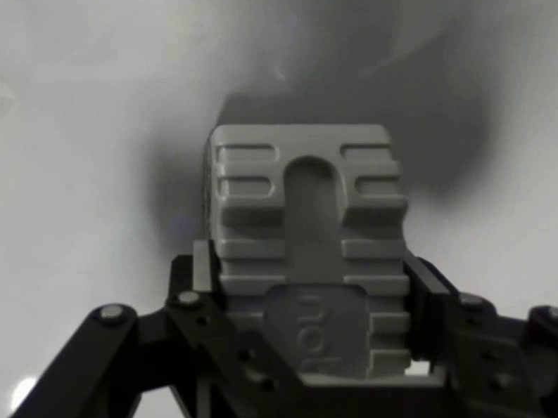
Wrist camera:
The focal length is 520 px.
The distance from the camera to the surface at [120, 20] is 17.2 centimeters.
The surface at [216, 70] and the surface at [120, 20] sit about 3.7 centimeters from each other.
The camera's distance to the surface at [145, 97] comes out to 17.4 centimeters.
In camera coordinates, the surface at [154, 341] has a depth of 11.8 centimeters.
